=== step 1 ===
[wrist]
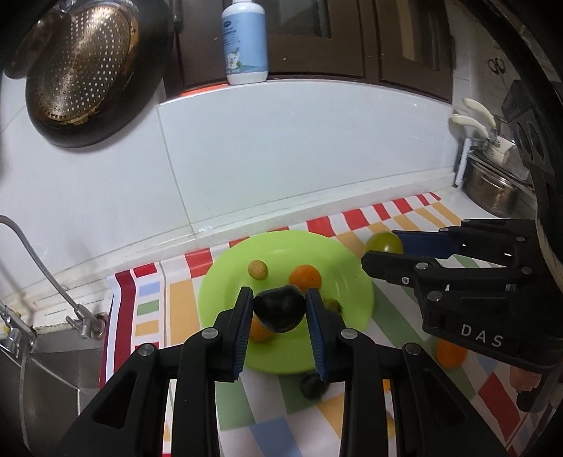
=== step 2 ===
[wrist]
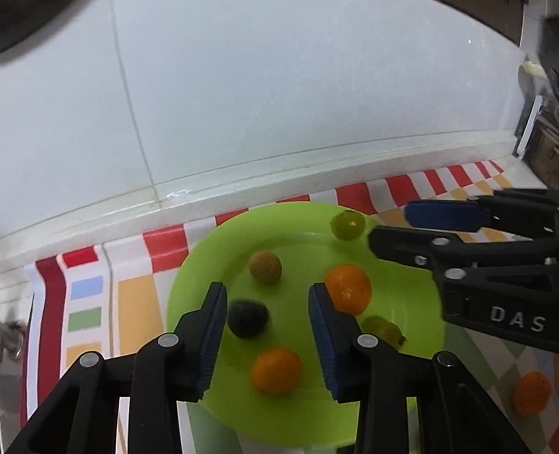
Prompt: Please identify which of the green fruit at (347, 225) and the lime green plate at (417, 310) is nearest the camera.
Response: The lime green plate.

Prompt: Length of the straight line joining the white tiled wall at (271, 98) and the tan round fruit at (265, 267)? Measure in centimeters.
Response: 14.5 centimetres.

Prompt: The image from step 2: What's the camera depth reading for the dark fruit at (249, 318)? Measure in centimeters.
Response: 17.8 centimetres.

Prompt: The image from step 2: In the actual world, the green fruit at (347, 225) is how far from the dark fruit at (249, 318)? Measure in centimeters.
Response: 11.9 centimetres.

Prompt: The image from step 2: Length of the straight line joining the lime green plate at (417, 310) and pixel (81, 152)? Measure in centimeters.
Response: 30.9 centimetres.

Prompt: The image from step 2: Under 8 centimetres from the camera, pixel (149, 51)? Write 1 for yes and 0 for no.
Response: 0

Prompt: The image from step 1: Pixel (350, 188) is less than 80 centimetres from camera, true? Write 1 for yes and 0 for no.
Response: 1

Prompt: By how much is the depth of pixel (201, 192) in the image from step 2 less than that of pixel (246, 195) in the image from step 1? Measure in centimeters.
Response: 7.0 centimetres.

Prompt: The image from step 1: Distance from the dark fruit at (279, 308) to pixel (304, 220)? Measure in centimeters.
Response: 26.8 centimetres.

